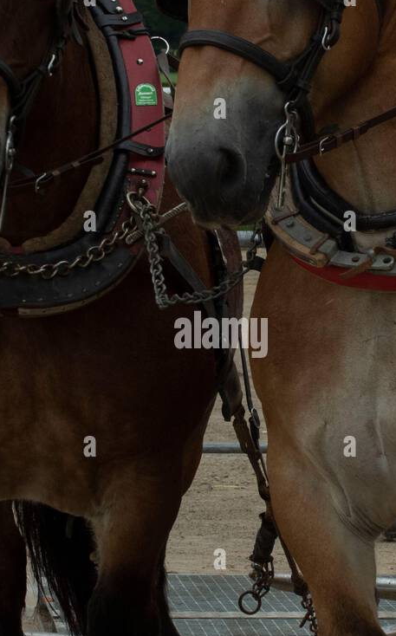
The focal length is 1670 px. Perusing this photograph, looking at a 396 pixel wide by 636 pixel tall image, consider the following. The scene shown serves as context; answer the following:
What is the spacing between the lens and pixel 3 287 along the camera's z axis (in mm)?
3902

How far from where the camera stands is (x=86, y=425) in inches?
158

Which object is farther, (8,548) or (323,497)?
(8,548)

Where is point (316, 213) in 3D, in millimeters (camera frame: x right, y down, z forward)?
(252, -222, 3565)

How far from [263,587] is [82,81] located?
181 cm

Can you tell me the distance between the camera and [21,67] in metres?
3.67

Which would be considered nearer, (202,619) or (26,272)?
(26,272)

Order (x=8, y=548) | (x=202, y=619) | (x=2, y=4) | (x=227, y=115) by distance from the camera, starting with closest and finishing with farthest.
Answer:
(x=227, y=115) < (x=2, y=4) < (x=8, y=548) < (x=202, y=619)

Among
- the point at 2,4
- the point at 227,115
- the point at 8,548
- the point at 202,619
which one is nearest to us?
the point at 227,115

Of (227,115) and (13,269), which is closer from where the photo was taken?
(227,115)

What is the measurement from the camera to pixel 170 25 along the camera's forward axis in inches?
1215

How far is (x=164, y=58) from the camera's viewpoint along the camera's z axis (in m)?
4.18

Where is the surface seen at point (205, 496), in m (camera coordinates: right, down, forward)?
(0.04, 0.91, 8.50)

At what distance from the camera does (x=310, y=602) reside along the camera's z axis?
4.78m

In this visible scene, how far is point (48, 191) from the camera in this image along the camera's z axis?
4.01 meters

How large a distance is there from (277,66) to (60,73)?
0.90 meters

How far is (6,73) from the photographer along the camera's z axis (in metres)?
3.57

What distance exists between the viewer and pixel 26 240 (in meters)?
4.03

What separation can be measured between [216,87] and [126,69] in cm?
112

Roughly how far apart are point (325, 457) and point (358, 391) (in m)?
0.18

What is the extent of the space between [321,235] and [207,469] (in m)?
5.81

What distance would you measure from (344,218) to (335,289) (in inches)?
6.3

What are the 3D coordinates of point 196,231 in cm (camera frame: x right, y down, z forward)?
(0, -23, 448)
